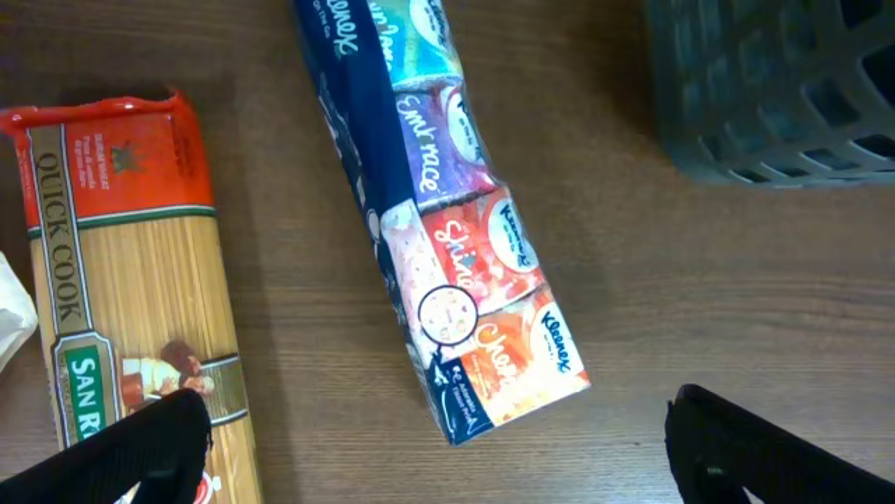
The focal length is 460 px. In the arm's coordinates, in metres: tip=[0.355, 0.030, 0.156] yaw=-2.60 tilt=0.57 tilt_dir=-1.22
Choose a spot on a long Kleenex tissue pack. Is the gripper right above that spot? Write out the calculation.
Long Kleenex tissue pack: at (495, 357)
Spot straight below the gripper: (416, 353)
Offset right in the picture ≈ 0.036 m
Offset up in the picture ≈ -0.002 m
Picture right, in the arm's axes = (cos(yaw), sin(yaw)) = (cos(-2.60), sin(-2.60)) = (-0.857, -0.516)
Picture up, in the arm's axes = (-sin(yaw), cos(yaw)) = (0.516, -0.857)
Move = offset right × picture right + offset up × picture up = 0.036 × (-0.857, -0.516) + (-0.002) × (0.516, -0.857) = (-0.032, -0.017) m
Target = tip + move = (0.355, 0.030) + (-0.032, -0.017) = (0.323, 0.013) m
Distance to move = √((-0.032)² + (-0.017)²) = 0.036 m
Lined up (within 0.02 m)? 0.036 ≥ 0.02, so no
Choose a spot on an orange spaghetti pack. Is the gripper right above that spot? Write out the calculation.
Orange spaghetti pack: at (137, 331)
Spot straight below the gripper: (416, 353)
Offset right in the picture ≈ -0.130 m
Offset up in the picture ≈ 0.007 m
Picture right, in the arm's axes = (cos(yaw), sin(yaw)) = (cos(-2.60), sin(-2.60)) = (-0.857, -0.516)
Picture up, in the arm's axes = (-sin(yaw), cos(yaw)) = (0.516, -0.857)
Move = offset right × picture right + offset up × picture up = -0.130 × (-0.857, -0.516) + 0.007 × (0.516, -0.857) = (0.115, 0.061) m
Target = tip + move = (0.355, 0.030) + (0.115, 0.061) = (0.470, 0.091) m
Distance to move = √(0.115² + 0.061²) = 0.130 m
Lined up (within 0.02 m)? 0.130 ≥ 0.02, so no
